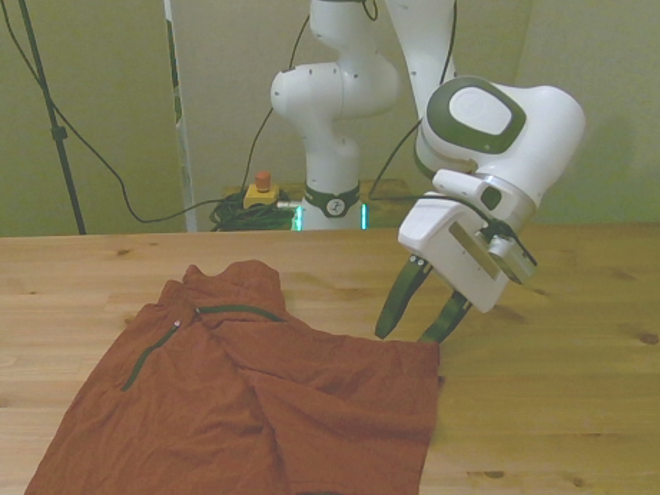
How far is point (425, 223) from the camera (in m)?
0.599
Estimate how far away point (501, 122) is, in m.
0.623
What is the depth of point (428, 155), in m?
0.716
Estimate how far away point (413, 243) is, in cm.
60.6
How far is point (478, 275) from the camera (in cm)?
67.1
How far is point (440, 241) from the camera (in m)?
0.611
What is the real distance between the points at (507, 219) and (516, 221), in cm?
1.3
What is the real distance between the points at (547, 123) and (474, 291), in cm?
20.5
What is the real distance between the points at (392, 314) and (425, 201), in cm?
13.2
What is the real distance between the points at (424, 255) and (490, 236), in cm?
8.5
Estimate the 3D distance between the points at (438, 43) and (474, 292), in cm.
34.6
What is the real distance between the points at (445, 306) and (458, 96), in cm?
25.2
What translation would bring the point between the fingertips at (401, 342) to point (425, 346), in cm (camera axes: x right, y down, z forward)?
3.6, 0.8, 2.1
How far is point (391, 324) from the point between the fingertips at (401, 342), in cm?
5.1
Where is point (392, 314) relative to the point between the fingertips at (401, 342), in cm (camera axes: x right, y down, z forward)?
-2.0, -3.7, -3.6
